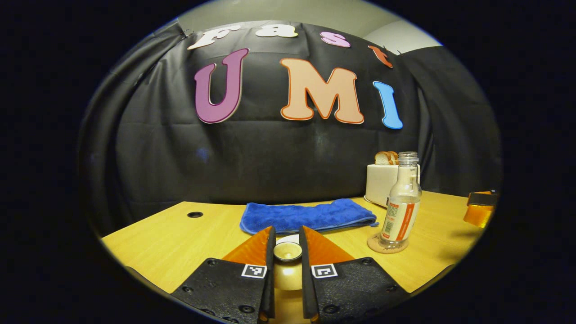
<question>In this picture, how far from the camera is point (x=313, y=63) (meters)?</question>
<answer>Approximately 0.464 m</answer>
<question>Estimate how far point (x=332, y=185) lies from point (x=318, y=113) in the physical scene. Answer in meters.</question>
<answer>Approximately 0.308 m</answer>
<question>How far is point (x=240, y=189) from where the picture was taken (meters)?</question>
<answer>Approximately 0.490 m</answer>
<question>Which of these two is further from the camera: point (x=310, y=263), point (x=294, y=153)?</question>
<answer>Point (x=294, y=153)</answer>
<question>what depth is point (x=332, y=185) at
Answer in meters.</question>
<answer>Approximately 0.522 m</answer>
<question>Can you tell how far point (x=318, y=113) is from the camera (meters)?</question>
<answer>Approximately 0.482 m</answer>
